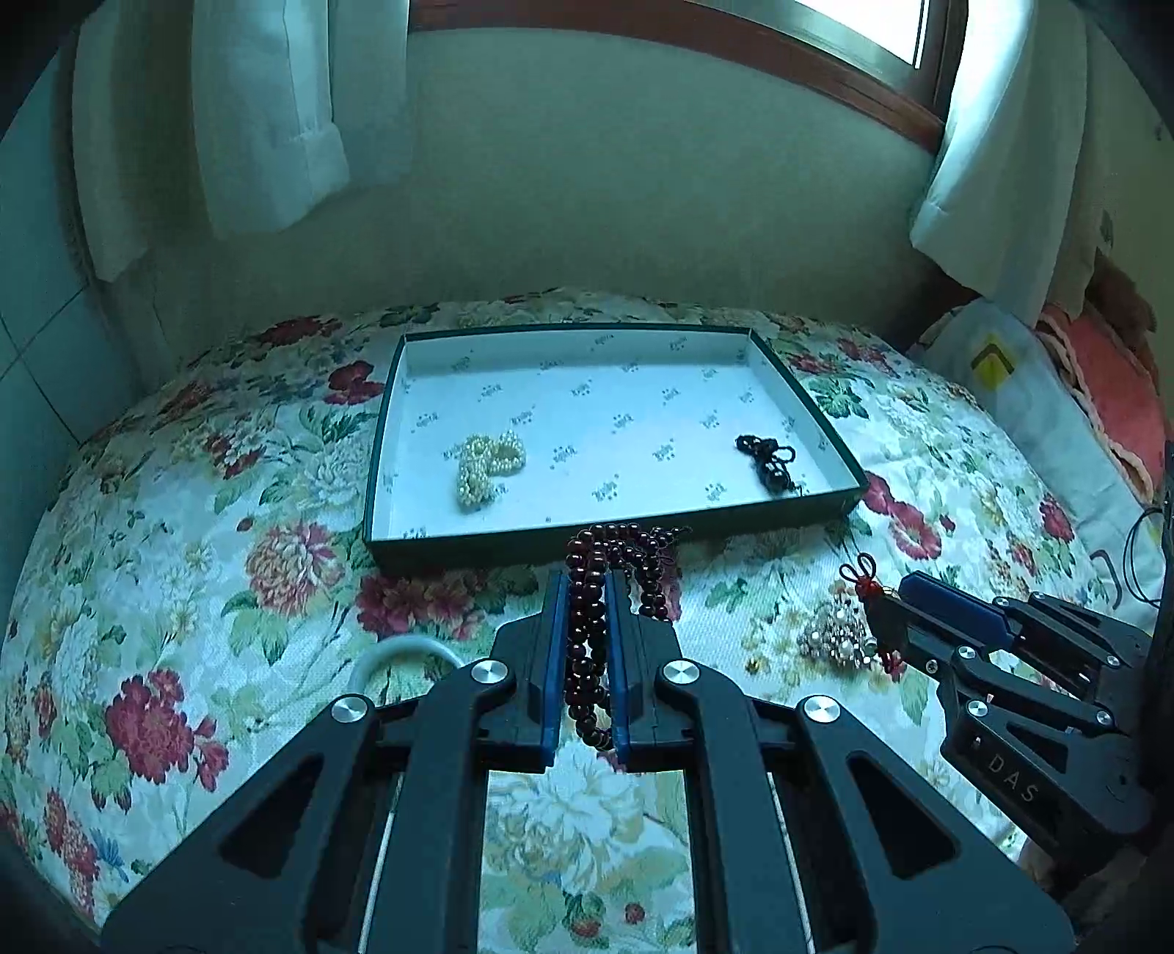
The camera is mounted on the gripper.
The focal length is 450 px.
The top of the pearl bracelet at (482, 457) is two centimetres above the bed.
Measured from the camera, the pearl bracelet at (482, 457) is twenty-nine centimetres away.
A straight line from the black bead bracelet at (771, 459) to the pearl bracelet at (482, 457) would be twenty-one centimetres long.
